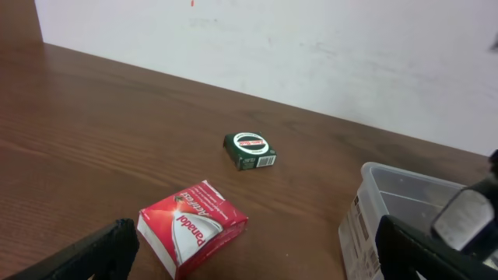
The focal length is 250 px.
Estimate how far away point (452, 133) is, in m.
0.61
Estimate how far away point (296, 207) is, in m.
0.34
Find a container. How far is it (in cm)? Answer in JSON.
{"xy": [407, 194], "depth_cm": 29.5}
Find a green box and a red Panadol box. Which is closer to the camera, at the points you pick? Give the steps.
Green box: at (251, 152), depth ≈ 37.3 cm
Red Panadol box: at (192, 222), depth ≈ 24.1 cm
Comparison: 24.1 < 37.3
Answer: red Panadol box
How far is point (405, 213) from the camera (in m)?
0.30
